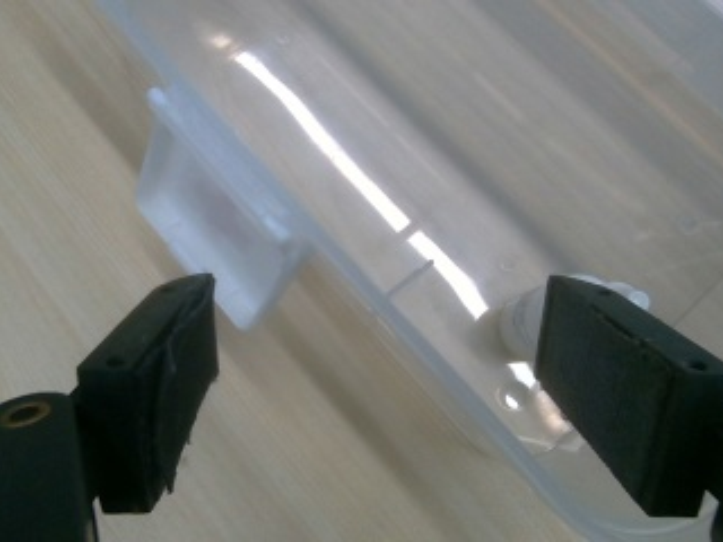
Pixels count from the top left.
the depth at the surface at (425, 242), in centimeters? 23.7
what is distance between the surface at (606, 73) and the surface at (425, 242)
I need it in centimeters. 13.2
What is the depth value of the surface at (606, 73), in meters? 0.259
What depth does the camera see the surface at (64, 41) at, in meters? 0.250
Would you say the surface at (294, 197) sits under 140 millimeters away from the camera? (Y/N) N
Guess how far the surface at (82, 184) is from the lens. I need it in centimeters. 23.5
